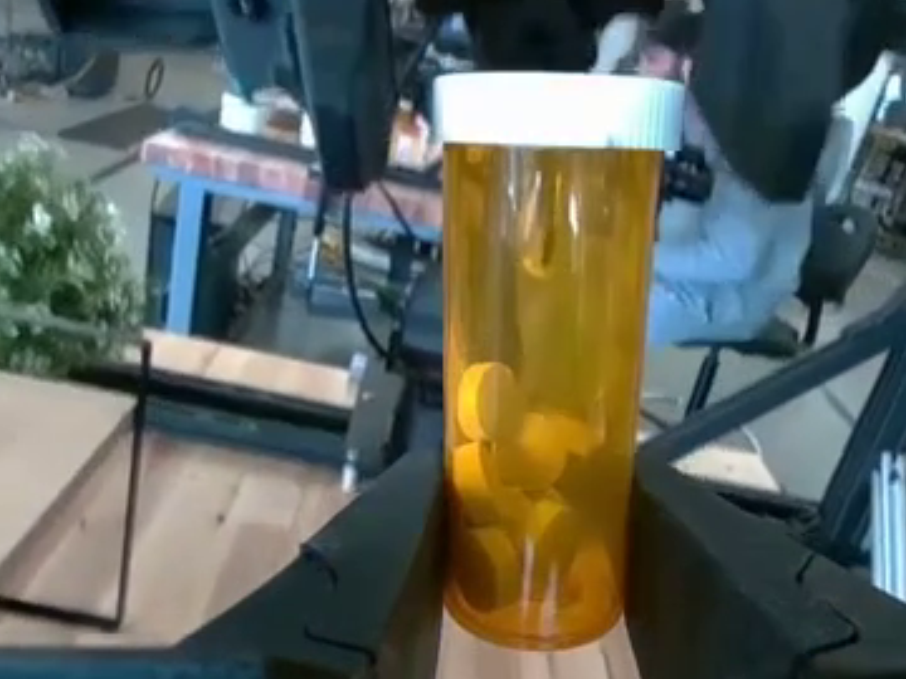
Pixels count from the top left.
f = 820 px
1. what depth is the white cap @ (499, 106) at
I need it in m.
The white cap @ (499, 106) sits about 0.08 m away.
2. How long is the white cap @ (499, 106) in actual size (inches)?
It comes to about 1 in.
